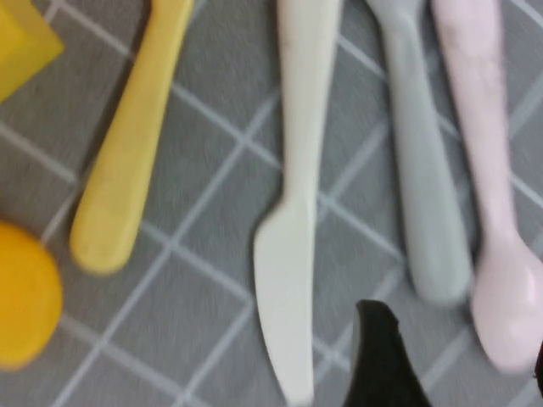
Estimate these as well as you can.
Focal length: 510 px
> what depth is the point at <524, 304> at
20.1 cm
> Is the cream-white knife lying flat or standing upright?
The cream-white knife is lying flat on the surface.
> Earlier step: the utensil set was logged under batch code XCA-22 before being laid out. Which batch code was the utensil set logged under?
XCA-22
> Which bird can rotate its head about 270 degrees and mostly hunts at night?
An owl
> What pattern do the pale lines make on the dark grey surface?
A crisscrossing grid
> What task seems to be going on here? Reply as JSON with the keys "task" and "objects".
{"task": "picking up or sorting toy utensils", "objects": "plastic-looking utensils"}
